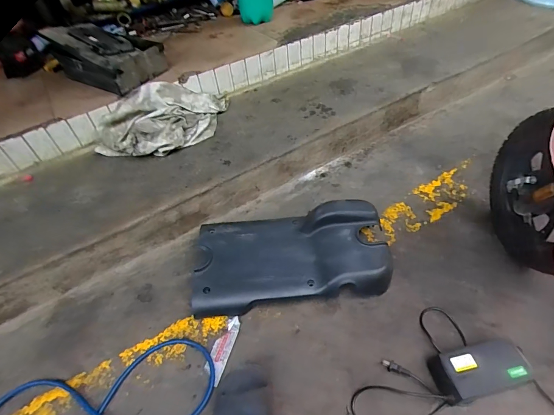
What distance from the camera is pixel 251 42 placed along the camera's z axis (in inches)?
46.28

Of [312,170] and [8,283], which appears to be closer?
[8,283]

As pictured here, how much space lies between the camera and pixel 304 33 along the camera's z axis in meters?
1.192

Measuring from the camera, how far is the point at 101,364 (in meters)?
0.739

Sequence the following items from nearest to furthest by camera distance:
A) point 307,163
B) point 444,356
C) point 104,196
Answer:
1. point 444,356
2. point 104,196
3. point 307,163

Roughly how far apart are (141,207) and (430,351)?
0.760 metres

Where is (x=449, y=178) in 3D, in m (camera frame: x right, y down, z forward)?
(0.537, -0.090, 1.051)

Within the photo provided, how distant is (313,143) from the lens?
101.9cm

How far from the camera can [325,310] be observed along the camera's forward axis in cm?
80.2

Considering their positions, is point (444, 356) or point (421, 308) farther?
point (421, 308)

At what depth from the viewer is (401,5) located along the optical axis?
133.9cm

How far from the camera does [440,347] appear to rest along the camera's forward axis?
28.98 inches

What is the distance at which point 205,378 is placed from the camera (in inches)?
28.01

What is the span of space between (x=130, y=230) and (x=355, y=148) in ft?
2.447

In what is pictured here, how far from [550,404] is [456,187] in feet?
1.920

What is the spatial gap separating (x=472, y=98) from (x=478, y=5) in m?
0.555

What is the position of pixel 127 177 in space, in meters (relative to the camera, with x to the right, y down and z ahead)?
(-0.410, -0.081, 0.926)

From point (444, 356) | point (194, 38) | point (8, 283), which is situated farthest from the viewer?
point (194, 38)

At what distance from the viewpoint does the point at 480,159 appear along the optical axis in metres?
1.088

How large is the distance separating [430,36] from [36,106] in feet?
4.657

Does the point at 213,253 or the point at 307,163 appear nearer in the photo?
the point at 213,253

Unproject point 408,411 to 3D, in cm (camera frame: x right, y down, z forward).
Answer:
(25.3, 39.4, 65.2)

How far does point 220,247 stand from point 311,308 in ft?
0.900
